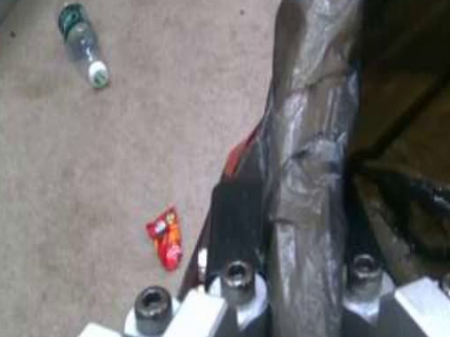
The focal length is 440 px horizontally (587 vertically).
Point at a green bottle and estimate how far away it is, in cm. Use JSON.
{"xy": [82, 43], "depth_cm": 80.4}
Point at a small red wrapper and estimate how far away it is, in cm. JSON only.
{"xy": [163, 238], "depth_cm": 58.6}
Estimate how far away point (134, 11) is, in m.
0.945
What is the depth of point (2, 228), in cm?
59.5
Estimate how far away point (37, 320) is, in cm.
52.3
